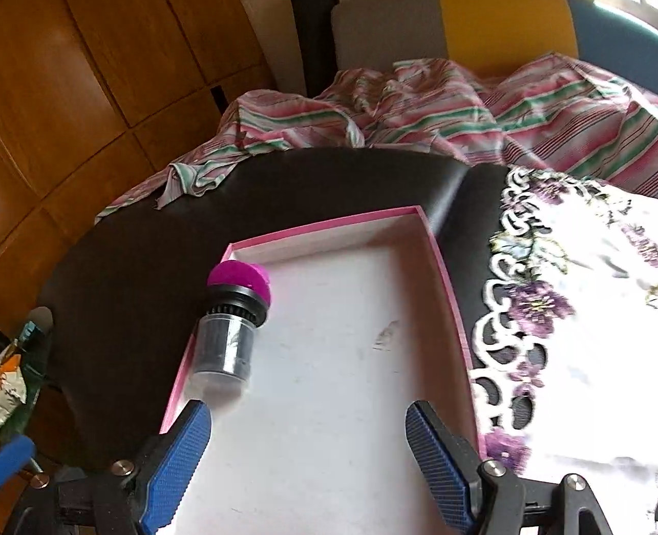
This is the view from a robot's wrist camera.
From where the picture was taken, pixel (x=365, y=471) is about 15.0 cm away.
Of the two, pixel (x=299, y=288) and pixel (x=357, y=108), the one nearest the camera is pixel (x=299, y=288).
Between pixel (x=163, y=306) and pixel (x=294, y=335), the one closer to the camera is pixel (x=294, y=335).
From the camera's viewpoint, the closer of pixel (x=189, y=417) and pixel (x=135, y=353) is pixel (x=189, y=417).
